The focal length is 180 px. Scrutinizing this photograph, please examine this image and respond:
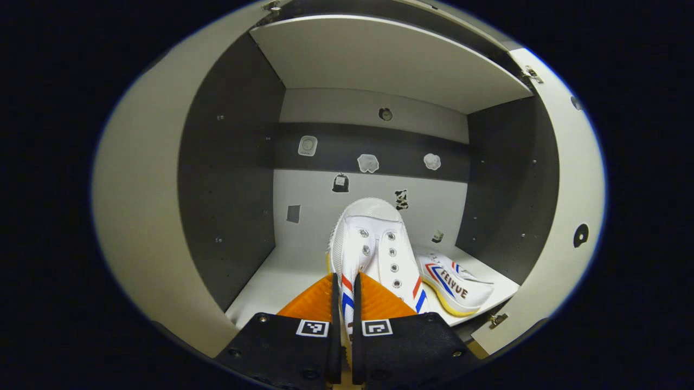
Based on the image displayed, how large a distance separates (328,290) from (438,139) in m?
0.419

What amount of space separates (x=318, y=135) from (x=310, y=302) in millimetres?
344

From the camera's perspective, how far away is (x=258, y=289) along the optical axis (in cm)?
21.7

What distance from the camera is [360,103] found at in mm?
333

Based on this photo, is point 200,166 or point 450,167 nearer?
point 200,166

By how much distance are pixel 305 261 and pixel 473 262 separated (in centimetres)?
38.8

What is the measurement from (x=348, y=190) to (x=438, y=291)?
282mm

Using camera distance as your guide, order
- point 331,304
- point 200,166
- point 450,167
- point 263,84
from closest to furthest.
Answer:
point 331,304 < point 200,166 < point 263,84 < point 450,167

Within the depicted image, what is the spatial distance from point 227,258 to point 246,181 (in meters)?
0.133

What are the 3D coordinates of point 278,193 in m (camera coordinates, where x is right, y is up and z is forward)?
(-0.150, 0.013, 0.364)

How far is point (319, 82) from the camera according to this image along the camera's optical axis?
0.299 metres

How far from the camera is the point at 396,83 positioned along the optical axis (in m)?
0.283

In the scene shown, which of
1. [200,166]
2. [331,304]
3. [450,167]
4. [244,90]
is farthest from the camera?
[450,167]

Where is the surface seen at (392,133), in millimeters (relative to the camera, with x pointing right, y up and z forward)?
(103, 165, 350)

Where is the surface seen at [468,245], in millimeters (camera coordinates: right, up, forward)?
(318, -137, 358)

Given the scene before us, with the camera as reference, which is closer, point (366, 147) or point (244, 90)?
point (244, 90)

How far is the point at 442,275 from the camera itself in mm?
207

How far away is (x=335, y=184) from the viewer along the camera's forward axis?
367 mm

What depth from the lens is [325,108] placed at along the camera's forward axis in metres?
0.332

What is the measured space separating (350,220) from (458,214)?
37.0 cm

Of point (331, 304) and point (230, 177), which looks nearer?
point (331, 304)

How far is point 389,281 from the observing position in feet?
0.473

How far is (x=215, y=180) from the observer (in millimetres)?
155
